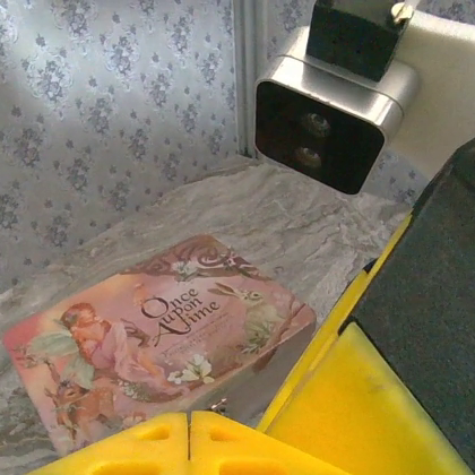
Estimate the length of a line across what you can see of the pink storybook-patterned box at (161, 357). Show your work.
Real span ≈ 24.2 cm
Edge pixels: (40, 416), (292, 295)
Apparent span = sqrt((292 - 40)^2 + (416 - 295)^2) = 280 px
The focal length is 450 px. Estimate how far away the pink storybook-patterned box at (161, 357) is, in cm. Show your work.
Depth = focal length * real span / apparent span = 450 * 24.2 / 280 = 38.9 cm
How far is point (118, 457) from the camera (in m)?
0.07
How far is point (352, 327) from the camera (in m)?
0.08
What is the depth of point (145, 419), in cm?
33.2
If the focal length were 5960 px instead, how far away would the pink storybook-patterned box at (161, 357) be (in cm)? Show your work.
Depth = focal length * real span / apparent span = 5960 * 24.2 / 280 = 515.1 cm
